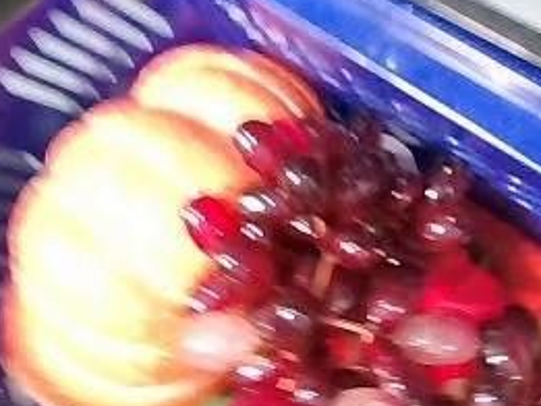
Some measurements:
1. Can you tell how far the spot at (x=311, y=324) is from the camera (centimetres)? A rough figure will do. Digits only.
25
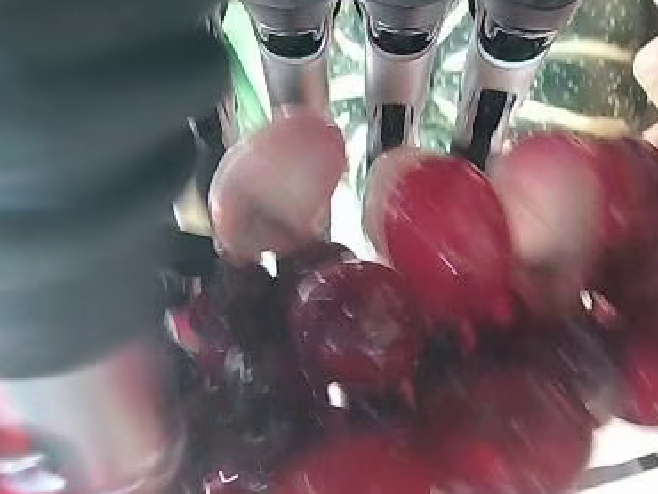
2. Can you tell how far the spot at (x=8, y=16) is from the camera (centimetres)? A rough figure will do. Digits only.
4
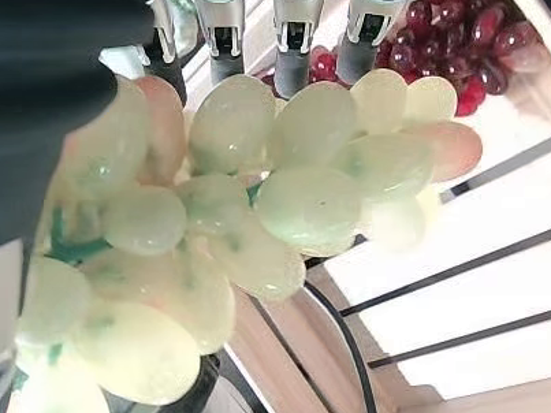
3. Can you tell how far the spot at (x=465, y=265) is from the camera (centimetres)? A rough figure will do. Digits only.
42
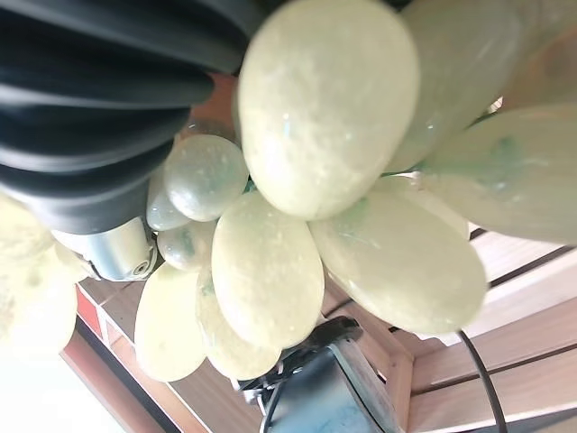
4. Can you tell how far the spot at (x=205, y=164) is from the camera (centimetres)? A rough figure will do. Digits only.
7
